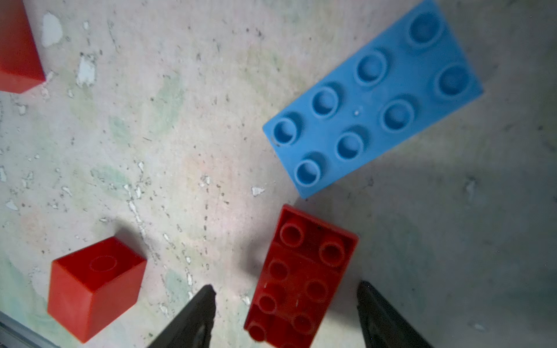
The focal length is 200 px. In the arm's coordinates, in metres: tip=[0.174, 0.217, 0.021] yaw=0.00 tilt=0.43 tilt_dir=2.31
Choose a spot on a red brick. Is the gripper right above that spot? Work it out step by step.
Red brick: at (301, 271)
Spot straight below the gripper: (282, 291)
Gap right in the picture ≈ 0.011 m
Gap up in the picture ≈ 0.017 m
Picture right, in the arm's axes = (cos(yaw), sin(yaw)) = (cos(0.00), sin(0.00)) = (1.000, 0.000)
Picture up, in the arm's axes = (-sin(yaw), cos(yaw)) = (0.000, 1.000)
Move = gap right × picture right + gap up × picture up = 0.011 × (1.000, 0.000) + 0.017 × (0.000, 1.000) = (0.011, 0.017) m
Goal = tip + move = (0.174, 0.217) + (0.011, 0.017) = (0.185, 0.234) m
Distance to move = √(0.011² + 0.017²) = 0.02025 m
Lined up (within 0.02 m)? 0.02025 ≥ 0.02, so no
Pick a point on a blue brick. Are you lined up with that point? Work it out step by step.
Blue brick: at (374, 100)
Spot straight below the gripper: (282, 291)
Gap right in the picture ≈ 0.034 m
Gap up in the picture ≈ 0.079 m
Picture right, in the arm's axes = (cos(yaw), sin(yaw)) = (cos(0.00), sin(0.00)) = (1.000, 0.000)
Picture up, in the arm's axes = (-sin(yaw), cos(yaw)) = (0.000, 1.000)
Move = gap right × picture right + gap up × picture up = 0.034 × (1.000, 0.000) + 0.079 × (0.000, 1.000) = (0.034, 0.079) m
Goal = tip + move = (0.174, 0.217) + (0.034, 0.079) = (0.208, 0.296) m
Distance to move = √(0.034² + 0.079²) = 0.086 m
Lined up (within 0.02 m)? 0.086 ≥ 0.02, so no
